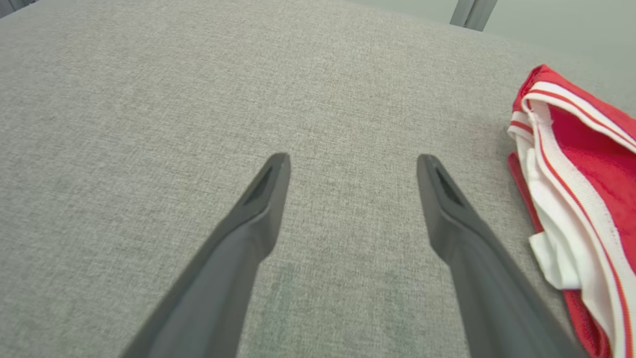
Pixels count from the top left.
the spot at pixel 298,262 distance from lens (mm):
151
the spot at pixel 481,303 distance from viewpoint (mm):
64
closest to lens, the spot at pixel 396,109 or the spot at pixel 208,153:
spot at pixel 208,153
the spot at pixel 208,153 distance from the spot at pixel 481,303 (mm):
156
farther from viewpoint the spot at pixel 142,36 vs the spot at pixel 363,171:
spot at pixel 142,36
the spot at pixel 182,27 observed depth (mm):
264
